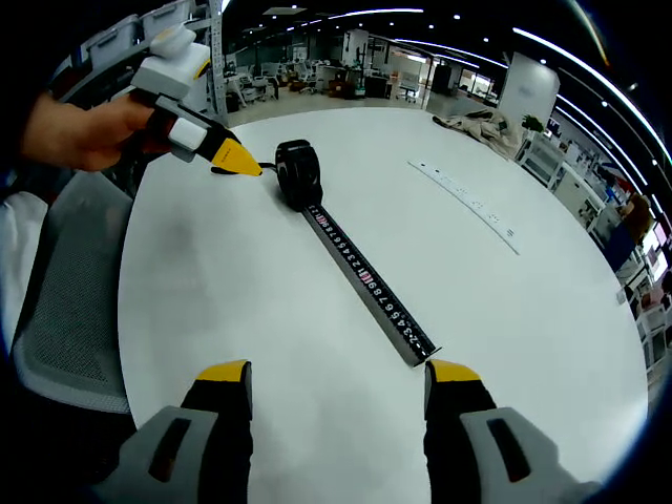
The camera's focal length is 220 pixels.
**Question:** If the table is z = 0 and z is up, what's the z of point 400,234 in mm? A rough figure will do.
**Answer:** 0

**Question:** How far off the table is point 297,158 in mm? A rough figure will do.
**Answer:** 74

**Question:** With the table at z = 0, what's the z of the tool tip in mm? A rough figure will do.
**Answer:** 66

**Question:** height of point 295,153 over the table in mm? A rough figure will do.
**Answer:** 78

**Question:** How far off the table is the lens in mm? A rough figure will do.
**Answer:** 202

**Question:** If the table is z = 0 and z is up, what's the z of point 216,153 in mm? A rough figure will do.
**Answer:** 122

